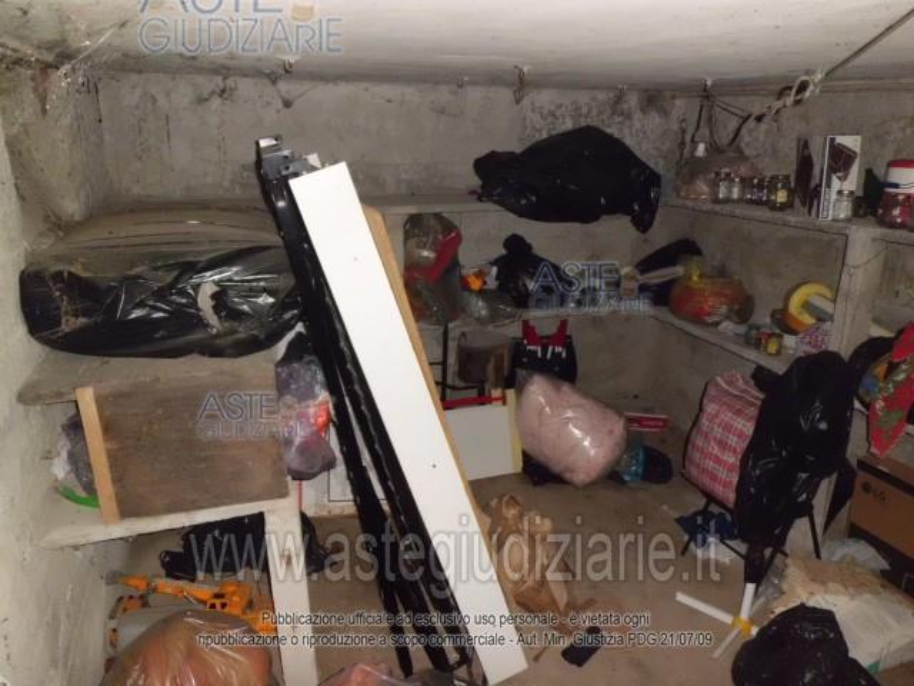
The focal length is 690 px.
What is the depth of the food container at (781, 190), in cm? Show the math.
Endpoints: (779, 174), (779, 210)
Real size ~ 12.5 cm
Apparent size = 210 - 174 = 36 px
Distance = focal length * real size / apparent size = 690 * 12.5 / 36 = 239.6 cm
